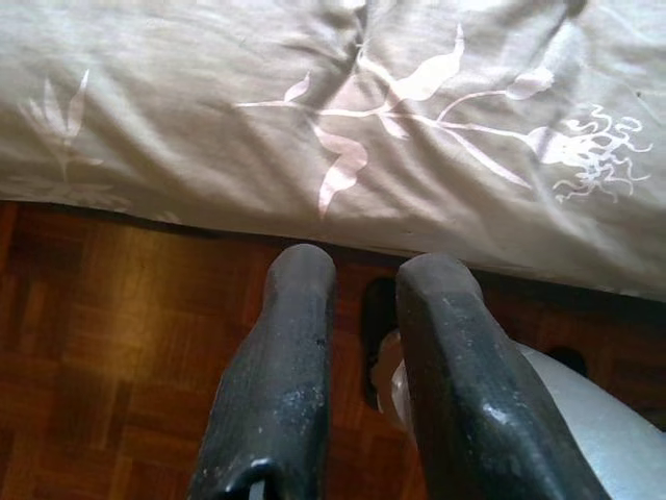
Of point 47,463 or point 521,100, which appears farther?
point 47,463

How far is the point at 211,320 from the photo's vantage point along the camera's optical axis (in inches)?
28.70

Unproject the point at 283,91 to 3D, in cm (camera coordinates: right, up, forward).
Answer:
(-2.9, 9.3, 24.6)

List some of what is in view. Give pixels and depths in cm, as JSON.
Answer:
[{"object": "wooden floor", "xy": [116, 313], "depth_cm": 74.2}]

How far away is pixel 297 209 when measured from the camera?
0.862ft

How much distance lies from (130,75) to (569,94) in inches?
10.17

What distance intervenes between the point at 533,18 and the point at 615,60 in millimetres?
53

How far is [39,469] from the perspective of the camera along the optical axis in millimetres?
749

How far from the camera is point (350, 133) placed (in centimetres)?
25.1

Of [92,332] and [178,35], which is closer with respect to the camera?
[178,35]

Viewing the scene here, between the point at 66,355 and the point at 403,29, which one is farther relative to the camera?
the point at 66,355

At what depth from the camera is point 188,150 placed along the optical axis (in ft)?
0.84

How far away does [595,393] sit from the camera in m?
0.24

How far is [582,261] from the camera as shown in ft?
0.88

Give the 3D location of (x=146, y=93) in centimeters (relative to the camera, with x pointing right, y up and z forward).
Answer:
(-11.2, 9.4, 25.0)

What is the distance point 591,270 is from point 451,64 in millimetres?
160

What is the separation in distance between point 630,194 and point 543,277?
74 mm

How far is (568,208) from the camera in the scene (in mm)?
249
